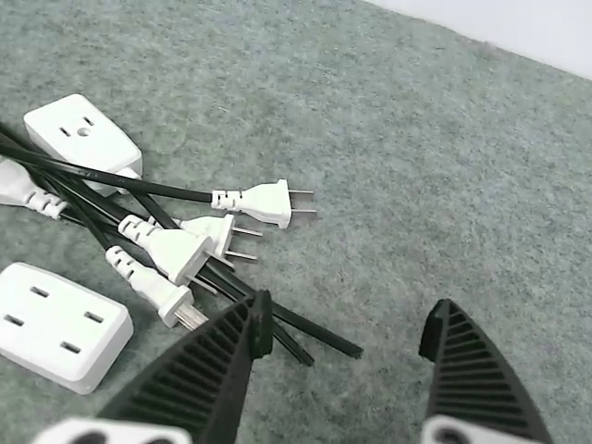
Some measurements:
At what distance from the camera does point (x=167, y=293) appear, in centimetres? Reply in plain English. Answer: Around 16.3 centimeters.
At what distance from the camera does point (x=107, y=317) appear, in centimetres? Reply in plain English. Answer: Around 15.0 centimeters.
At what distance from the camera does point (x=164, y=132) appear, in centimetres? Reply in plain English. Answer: Around 21.7 centimeters.
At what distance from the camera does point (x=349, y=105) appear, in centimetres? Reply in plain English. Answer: Around 25.8 centimeters.
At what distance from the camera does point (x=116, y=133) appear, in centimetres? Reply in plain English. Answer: Around 19.7 centimeters.
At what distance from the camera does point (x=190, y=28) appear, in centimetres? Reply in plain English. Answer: Around 26.2 centimeters.
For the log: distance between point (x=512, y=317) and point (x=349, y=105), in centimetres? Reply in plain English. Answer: That's roughly 15.0 centimeters.
